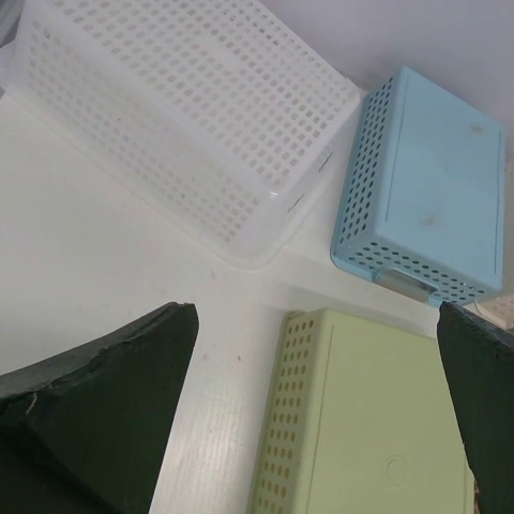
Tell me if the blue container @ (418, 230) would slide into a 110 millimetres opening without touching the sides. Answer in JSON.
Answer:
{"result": false}
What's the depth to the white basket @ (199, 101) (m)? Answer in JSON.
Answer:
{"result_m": 0.38}
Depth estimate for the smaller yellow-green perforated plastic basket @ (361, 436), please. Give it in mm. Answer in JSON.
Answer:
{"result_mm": 373}
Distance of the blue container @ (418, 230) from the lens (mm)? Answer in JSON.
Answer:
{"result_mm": 475}
